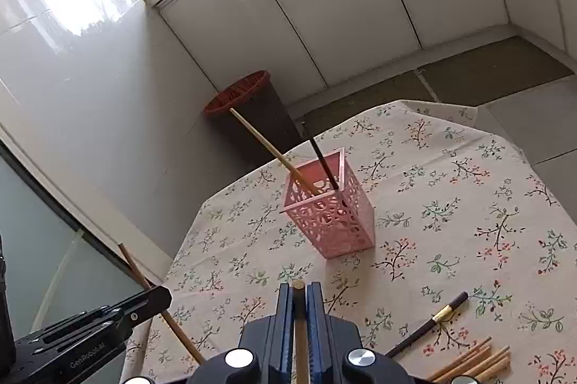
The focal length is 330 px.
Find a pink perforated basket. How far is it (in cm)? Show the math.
Pixel: (337, 221)
Edge pixels: (304, 163), (347, 253)
Apparent size = √((347 - 304)² + (253 - 163)²) = 100 px
True size ≈ 12.1 cm
Distance from the camera = focal length · true size / apparent size = 330 · 12.1 / 100 = 39.9 cm
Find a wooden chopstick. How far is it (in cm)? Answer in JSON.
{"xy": [304, 182], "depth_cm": 39.6}
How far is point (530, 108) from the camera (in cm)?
73.6
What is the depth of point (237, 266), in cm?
49.6
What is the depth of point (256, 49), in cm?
113.0
